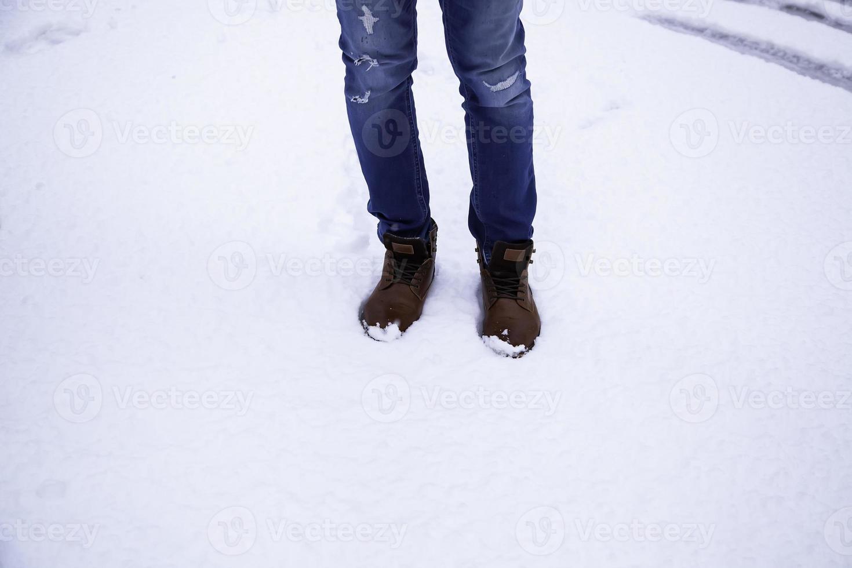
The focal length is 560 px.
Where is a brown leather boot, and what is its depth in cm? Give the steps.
Location: (509, 299)
Opposite edges: (505, 243), (512, 356)
Size in the image = sqrt((512 - 505)^2 + (356 - 243)^2) = 113 px
Actual size: about 22.0 cm
Distance from the camera = focal length * actual size / size in the image = 560 * 22.0 / 113 = 109.0 cm
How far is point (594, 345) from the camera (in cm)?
111.5
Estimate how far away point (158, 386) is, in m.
1.061
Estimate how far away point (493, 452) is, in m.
0.987
